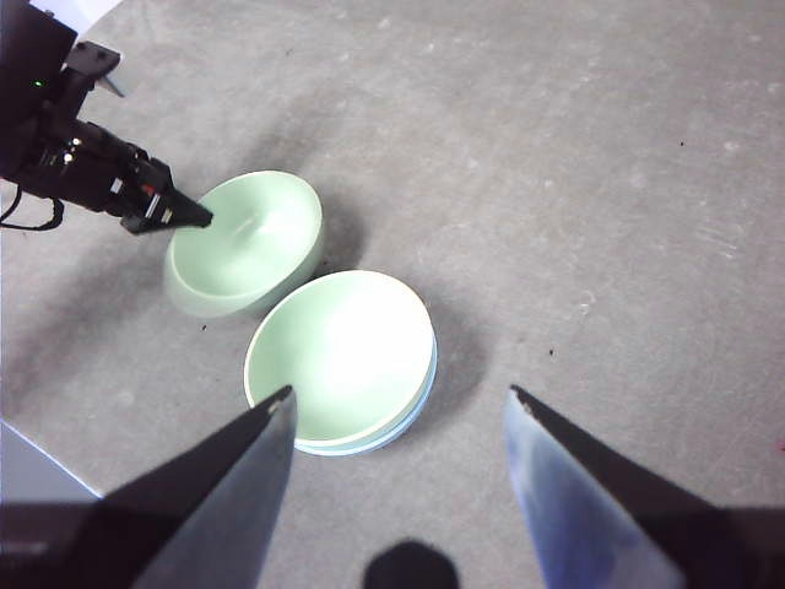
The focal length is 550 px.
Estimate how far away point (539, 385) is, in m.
0.41
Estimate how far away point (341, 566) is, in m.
0.38
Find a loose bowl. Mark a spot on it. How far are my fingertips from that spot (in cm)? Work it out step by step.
Where the fingertips would meet: at (401, 399), depth ≈ 13.4 cm
Loose bowl: at (245, 259), depth ≈ 52.7 cm
Ahead = object depth - fingertip depth = 52.7 - 13.4 = 39.3 cm
Right of the fingertips ≈ -14.9 cm
Down from the fingertips ≈ -5.8 cm
Total distance = sqrt(ahead^2 + right^2 + down^2) = sqrt(39.3^2 + (-14.9)^2 + (-5.8)^2) = 42.4 cm
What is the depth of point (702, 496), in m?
0.36
